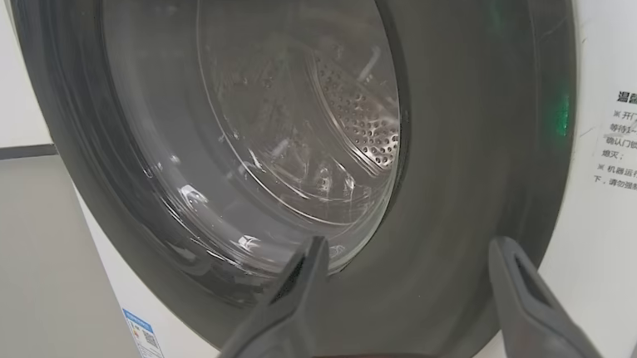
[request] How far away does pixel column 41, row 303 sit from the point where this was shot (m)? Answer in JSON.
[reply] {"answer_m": 0.889}
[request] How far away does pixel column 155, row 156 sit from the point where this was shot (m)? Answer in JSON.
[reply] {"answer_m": 0.441}
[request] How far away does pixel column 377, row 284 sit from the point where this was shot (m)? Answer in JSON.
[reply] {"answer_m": 0.275}
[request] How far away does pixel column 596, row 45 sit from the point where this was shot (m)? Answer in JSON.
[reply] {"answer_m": 0.171}
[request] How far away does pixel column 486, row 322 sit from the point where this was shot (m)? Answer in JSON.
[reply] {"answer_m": 0.213}
